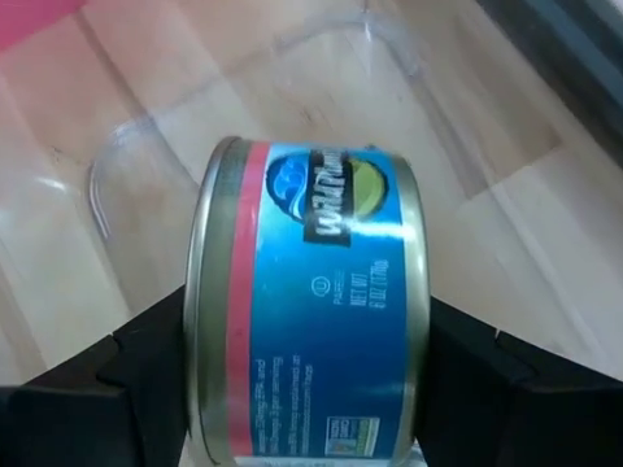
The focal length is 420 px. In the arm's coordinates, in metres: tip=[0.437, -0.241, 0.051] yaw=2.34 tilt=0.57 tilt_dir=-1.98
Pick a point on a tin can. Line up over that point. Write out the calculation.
Tin can: pixel (301, 305)
Where the gripper would land: (300, 301)
Error right in the image ≈ 0.005 m
Error up in the image ≈ -0.001 m
Image right, in the arm's axes = (cos(yaw), sin(yaw)) = (cos(2.34), sin(2.34)) = (-0.696, 0.718)
Image up, in the arm's axes = (-sin(yaw), cos(yaw)) = (-0.718, -0.696)
Move = error right × image right + error up × image up = 0.005 × (-0.696, 0.718) + (-0.001) × (-0.718, -0.696) = (-0.003, 0.004) m
New position = tip + move = (0.437, -0.241) + (-0.003, 0.004) = (0.434, -0.237) m
Distance to move = √((-0.003)² + 0.004²) = 0.005 m
Lined up before the move (within 0.02 m)? 0.005 < 0.02, so yes
